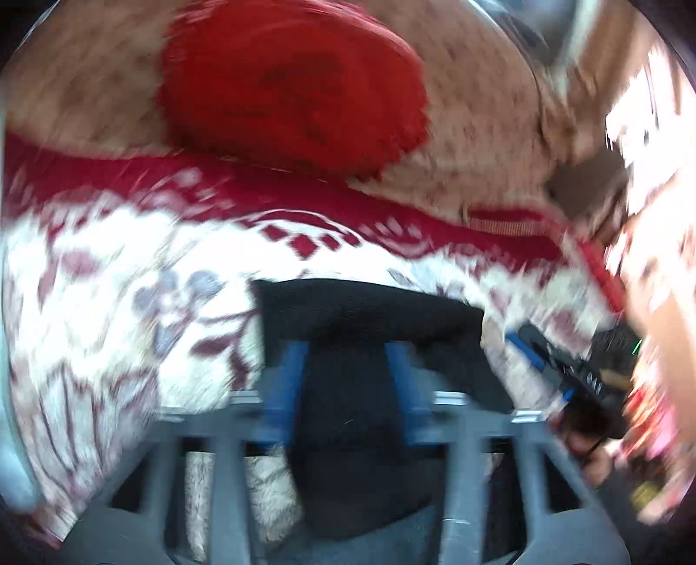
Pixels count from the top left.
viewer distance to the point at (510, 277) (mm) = 438
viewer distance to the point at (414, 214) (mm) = 398
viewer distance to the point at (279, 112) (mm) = 277
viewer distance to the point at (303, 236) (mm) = 258
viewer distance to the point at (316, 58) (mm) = 241
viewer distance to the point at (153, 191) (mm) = 198
